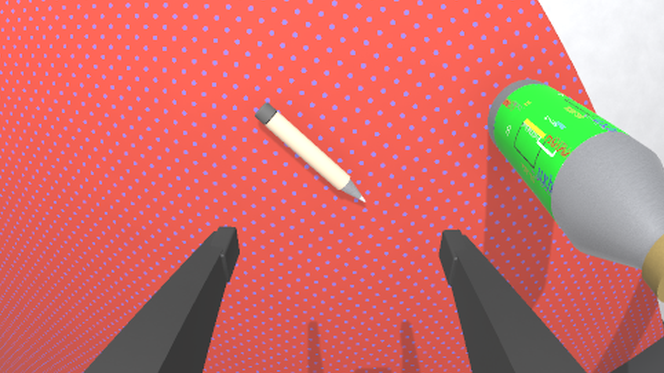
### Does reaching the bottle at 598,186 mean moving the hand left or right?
The answer is right.

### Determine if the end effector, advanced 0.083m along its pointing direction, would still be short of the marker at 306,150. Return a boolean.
True

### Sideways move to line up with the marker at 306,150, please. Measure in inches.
1in left to line up with the marker at 306,150.

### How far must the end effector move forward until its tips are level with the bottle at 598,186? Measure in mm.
20mm.

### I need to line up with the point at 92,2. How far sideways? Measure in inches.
I'd say 8in left.

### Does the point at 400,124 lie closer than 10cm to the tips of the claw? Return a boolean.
False

